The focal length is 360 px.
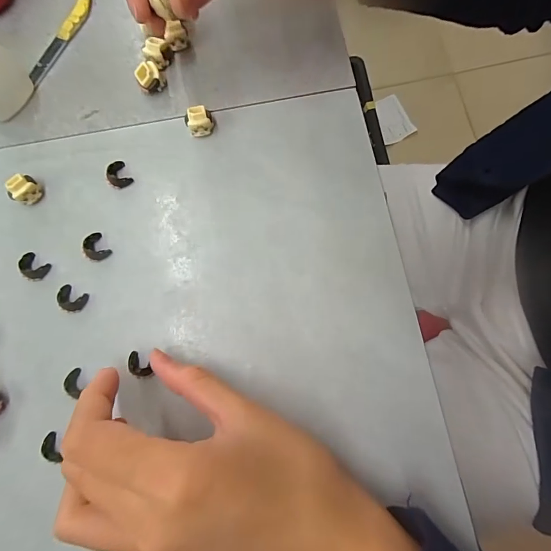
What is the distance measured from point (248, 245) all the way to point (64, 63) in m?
0.174

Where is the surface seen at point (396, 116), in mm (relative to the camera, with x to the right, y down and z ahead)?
(353, -463, 1048)

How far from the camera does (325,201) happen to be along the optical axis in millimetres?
220

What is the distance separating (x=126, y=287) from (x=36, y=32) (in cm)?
18.5

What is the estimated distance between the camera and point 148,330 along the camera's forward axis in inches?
8.07

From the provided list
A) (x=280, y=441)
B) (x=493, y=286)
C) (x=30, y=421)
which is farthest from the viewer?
(x=493, y=286)

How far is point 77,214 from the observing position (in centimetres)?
21.8

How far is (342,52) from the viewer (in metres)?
0.236

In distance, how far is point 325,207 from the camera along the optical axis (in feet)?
0.719

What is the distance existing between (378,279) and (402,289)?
0.015m

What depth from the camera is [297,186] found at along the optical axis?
0.728ft

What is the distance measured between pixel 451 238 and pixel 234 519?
352mm

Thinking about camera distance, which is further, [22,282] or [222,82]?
[222,82]

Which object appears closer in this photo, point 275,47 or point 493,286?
point 275,47

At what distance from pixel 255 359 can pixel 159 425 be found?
61 mm

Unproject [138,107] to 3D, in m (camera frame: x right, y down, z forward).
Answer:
(-0.088, -0.107, 0.231)

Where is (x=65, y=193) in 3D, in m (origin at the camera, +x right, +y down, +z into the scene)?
(-0.129, -0.050, 0.221)

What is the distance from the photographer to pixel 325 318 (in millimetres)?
208

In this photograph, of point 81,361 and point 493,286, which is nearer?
point 81,361

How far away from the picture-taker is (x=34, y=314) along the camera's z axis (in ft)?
0.673

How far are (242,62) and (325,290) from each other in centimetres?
16.0

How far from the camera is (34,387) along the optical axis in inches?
7.78

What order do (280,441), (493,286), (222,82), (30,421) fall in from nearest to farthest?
(280,441)
(30,421)
(222,82)
(493,286)
